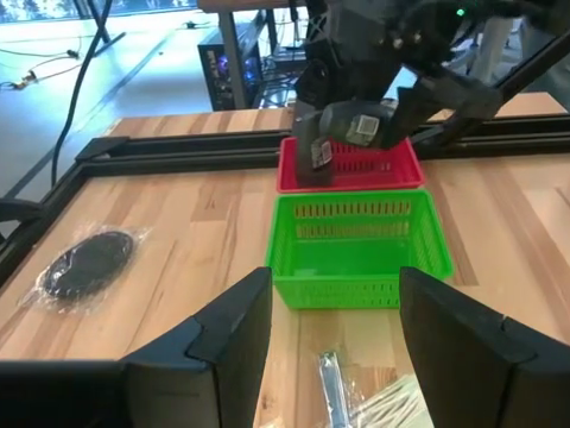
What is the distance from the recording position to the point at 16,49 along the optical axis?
404.5 centimetres

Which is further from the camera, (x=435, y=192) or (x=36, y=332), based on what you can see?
(x=435, y=192)

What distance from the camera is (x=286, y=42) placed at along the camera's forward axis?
2.80 m

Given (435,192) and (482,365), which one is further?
(435,192)

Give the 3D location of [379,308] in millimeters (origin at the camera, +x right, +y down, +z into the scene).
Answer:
(85, 84, 339)

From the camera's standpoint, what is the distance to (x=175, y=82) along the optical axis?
310.1 cm

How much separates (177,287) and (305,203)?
154 millimetres

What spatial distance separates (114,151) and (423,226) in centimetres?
46.5

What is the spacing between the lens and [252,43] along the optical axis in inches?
90.98

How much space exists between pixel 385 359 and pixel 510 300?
0.422 ft

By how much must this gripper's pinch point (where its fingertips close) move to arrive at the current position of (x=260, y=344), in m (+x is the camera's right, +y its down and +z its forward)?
(-0.022, 0.009, -0.023)

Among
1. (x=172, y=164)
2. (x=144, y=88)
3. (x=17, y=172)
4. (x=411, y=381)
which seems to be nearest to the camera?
(x=411, y=381)

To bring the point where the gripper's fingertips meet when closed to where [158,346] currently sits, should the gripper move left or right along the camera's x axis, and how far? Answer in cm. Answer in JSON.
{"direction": "left", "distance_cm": 3.6}

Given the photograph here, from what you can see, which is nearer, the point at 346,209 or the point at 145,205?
the point at 346,209

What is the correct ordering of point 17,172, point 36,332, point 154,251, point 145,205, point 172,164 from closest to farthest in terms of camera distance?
point 36,332
point 154,251
point 145,205
point 172,164
point 17,172

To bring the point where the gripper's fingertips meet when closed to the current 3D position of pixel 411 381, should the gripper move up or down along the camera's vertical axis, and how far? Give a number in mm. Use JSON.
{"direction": "down", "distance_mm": 107}

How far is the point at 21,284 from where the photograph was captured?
42.3 centimetres

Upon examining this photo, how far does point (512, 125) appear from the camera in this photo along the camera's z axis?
511mm

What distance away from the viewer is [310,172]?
411 millimetres

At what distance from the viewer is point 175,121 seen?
672mm

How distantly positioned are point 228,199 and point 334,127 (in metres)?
0.19

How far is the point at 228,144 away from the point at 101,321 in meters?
0.30

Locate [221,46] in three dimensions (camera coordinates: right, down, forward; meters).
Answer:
(-0.357, -0.944, 2.205)

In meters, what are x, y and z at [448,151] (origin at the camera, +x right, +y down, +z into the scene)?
(0.216, -0.083, 0.498)

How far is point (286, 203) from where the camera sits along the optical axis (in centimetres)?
38.2

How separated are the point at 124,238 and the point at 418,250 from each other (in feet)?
1.07

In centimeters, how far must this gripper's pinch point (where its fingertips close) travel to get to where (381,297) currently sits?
22.9
